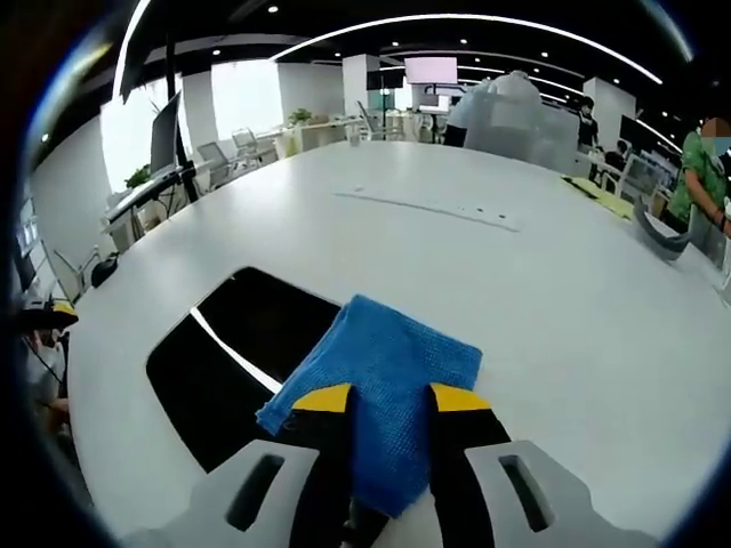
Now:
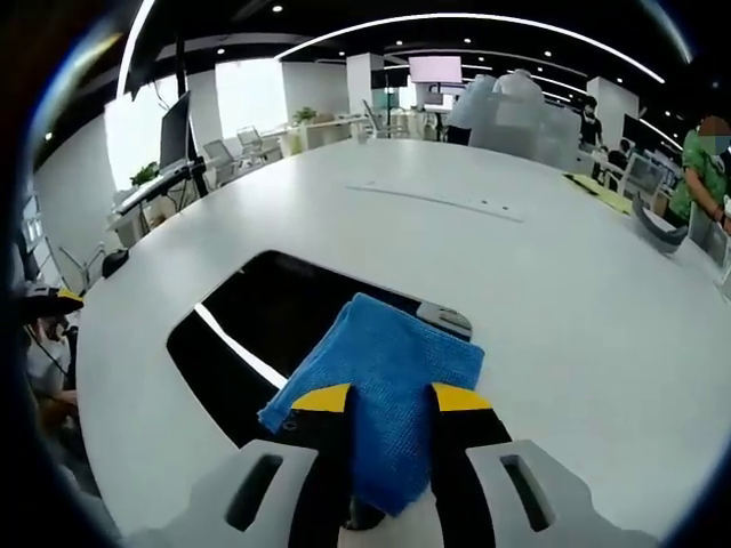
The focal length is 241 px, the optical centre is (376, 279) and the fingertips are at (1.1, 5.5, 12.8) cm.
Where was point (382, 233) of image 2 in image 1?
[370, 246]
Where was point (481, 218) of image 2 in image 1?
[475, 227]
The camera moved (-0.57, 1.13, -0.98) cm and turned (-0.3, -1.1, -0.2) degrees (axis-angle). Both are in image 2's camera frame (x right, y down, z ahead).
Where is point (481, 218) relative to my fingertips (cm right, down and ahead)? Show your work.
Match in image 1: (475, 227)
Lens distortion: small
Without the rotation = (475, 227) rotated by (0.3, 1.1, 0.2) degrees = (481, 226)
Shift in y = 226 − 218 = 8 px, too small to triangulate
Depth ≈ 30.5 cm
Right of the camera ≈ 14.6 cm
Down from the camera ≈ -8.5 cm
From the fingertips = (right, down, depth) − fingertips = (14.6, -8.5, 30.5) − (1.1, 5.5, 12.8) = (13.5, -14.0, 17.7) cm
Would the fingertips close on that exact spot? no
